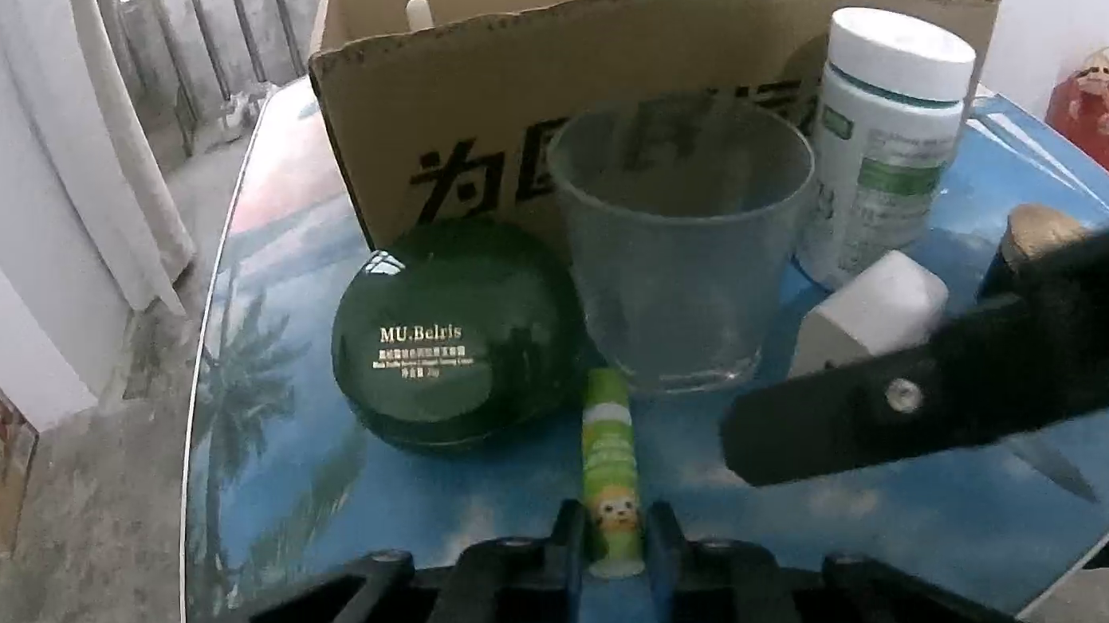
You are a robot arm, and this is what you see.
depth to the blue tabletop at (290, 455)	0.195 metres
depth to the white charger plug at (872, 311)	0.163 metres
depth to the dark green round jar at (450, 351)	0.156 metres
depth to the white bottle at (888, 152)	0.171 metres
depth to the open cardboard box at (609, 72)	0.181 metres
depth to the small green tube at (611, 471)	0.156 metres
